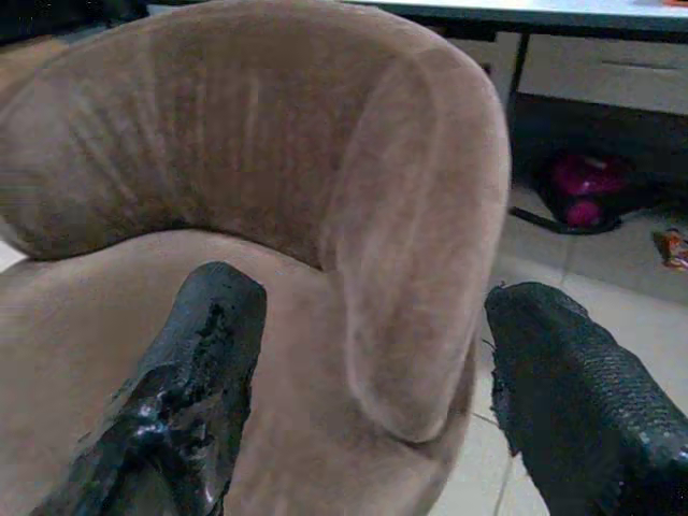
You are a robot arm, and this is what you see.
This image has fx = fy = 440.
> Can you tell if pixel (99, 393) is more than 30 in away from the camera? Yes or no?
No
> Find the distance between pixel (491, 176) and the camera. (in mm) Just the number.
410
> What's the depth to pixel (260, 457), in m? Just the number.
0.456
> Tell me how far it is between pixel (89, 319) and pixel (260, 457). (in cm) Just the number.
32.3
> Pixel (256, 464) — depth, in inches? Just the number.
17.8
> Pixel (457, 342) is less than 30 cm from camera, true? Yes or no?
No
